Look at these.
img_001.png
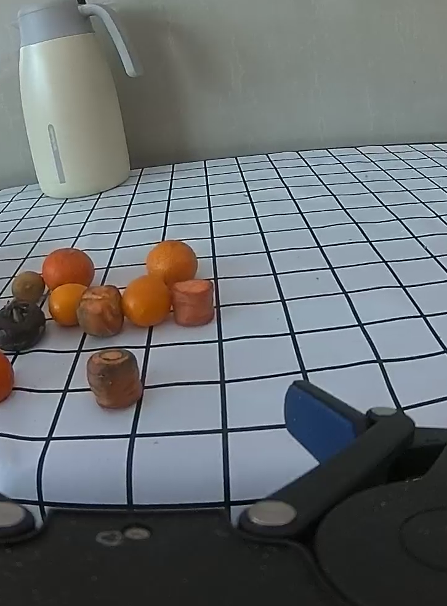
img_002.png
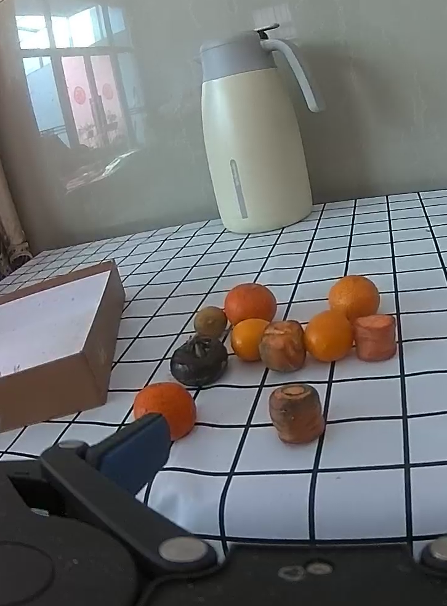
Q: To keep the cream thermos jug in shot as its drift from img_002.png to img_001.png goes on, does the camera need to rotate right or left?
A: Left.
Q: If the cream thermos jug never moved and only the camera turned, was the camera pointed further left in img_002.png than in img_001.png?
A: Yes.
